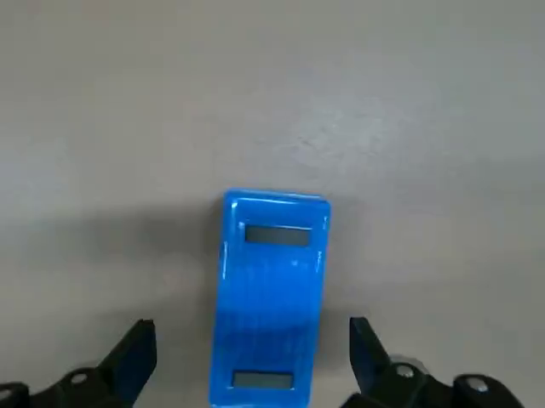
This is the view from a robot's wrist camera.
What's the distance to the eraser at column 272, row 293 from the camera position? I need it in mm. 159 mm
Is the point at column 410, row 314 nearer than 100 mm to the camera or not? no
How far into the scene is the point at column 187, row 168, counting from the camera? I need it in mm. 187 mm
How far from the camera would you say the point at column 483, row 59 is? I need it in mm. 187 mm
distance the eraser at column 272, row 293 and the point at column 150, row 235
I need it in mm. 81 mm
